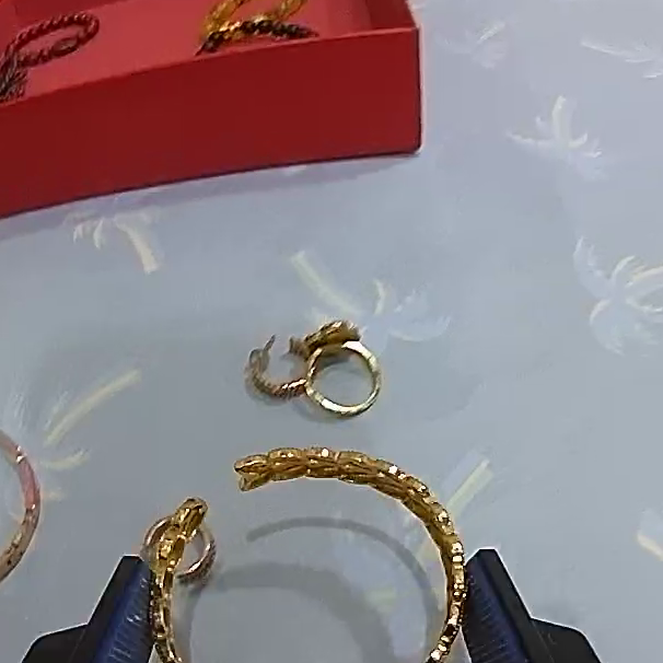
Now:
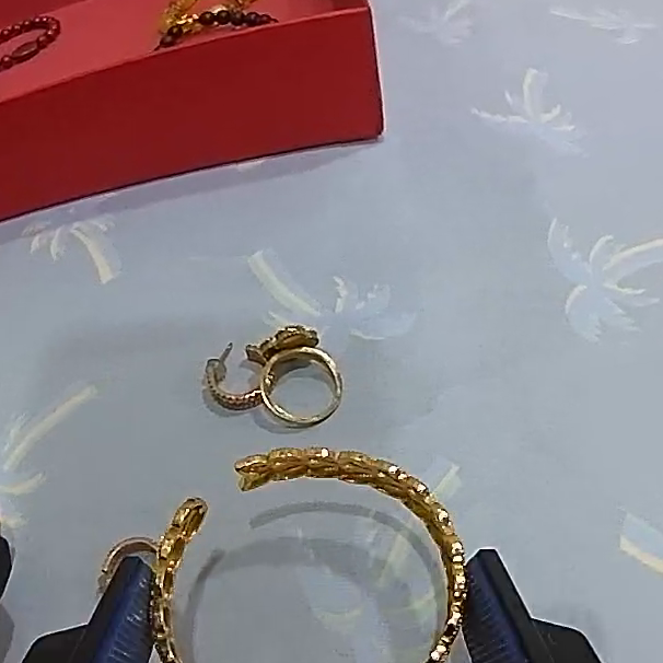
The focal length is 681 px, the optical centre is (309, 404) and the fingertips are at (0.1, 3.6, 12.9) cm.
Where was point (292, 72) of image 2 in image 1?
[332, 85]
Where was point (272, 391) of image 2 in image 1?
[314, 382]
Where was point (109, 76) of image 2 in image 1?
[151, 76]
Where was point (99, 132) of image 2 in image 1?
[146, 129]
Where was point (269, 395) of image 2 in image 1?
[311, 386]
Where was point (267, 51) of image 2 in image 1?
[308, 63]
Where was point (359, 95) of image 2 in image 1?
[398, 110]
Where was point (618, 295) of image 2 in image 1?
[639, 312]
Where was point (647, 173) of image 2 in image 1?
out of view
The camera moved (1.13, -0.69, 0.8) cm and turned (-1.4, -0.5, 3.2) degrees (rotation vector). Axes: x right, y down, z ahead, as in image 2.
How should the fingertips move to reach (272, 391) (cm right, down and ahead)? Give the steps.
In image 1: (314, 382)
Lens distortion: small
With the camera's turn undone = (314, 382) rotated by (1.4, 0.5, -3.2) degrees = (318, 365)
Shift in x = 318 − 272 = 46 px
Pixels from centre = 318 − 309 = 9 px
Depth = (focal length × move right − pixels from centre × move ahead) ÷ shift = (681 × 1.13 − 9 × 0.8) ÷ 46 = (769.53 − 7.2) ÷ 46 = 762.33 ÷ 46 = 16.6 cm
Right of the camera = (x − centre x) × depth ÷ focal length = (272 − 309) × 16.6 ÷ 681 = -0.9 cm
Down from the camera = (y − centre y) × depth ÷ focal length = (391 − 404) × 16.6 ÷ 681 = -0.3 cm
Offset = (right, down, depth) − fingertips = (-0.9, -0.3, 16.6) − (0.1, 3.6, 12.9) = (-1.0, -3.9, 3.7) cm
Is that point where the fingertips would close? no
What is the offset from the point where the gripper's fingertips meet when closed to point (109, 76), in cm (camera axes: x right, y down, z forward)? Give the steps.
In image 1: (151, 76)
Lens distortion: too large to triangulate
Estimated depth ≈ 19.1 cm
Right of the camera ≈ -6.3 cm
Down from the camera ≈ -10.4 cm
Offset = (right, down, depth) − fingertips = (-6.3, -10.4, 19.1) − (0.1, 3.6, 12.9) = (-6.4, -14.0, 6.2) cm
Is that point where the fingertips would close? no
